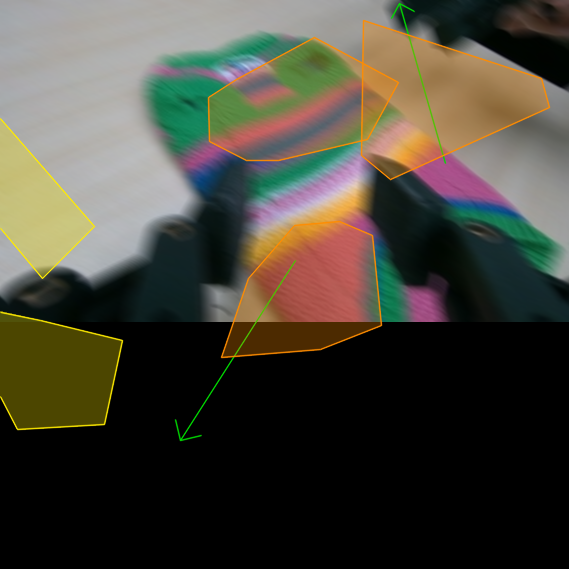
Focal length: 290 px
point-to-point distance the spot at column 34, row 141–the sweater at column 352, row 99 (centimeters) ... 20.5
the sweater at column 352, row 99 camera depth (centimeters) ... 22.2
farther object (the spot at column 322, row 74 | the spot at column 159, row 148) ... spot at column 322, row 74
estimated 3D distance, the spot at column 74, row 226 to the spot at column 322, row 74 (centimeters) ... 19.4
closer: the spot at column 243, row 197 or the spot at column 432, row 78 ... spot at column 243, row 197
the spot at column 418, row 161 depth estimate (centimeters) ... 20.0
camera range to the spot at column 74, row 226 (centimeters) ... 14.0
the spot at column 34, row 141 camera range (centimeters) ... 16.3
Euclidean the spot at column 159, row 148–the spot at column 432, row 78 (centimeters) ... 25.9
